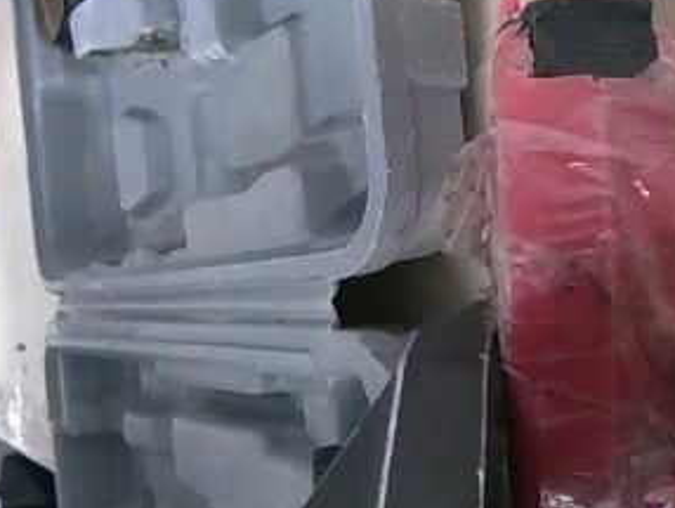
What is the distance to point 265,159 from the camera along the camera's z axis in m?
0.189

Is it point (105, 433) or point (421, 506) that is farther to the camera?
point (105, 433)

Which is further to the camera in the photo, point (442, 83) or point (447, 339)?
point (442, 83)

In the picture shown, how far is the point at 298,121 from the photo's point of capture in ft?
0.566

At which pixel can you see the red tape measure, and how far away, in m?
[605, 176], 0.073 m

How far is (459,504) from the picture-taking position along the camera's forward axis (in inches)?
2.46

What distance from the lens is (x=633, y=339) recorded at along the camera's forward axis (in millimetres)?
71

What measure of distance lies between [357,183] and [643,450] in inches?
3.70

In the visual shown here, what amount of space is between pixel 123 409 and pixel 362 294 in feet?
0.459

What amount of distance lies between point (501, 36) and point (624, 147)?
18 millimetres

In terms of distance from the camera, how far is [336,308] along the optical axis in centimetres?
15.7

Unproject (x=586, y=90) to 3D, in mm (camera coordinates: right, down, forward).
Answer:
(21, -14, 77)

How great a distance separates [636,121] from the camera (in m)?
0.075

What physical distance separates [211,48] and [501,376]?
0.131 m

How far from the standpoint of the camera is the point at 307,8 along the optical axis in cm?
16.8

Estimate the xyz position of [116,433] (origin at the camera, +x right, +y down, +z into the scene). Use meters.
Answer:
(-0.065, 0.054, 0.293)

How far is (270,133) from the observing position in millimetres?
183

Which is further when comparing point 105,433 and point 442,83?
point 105,433
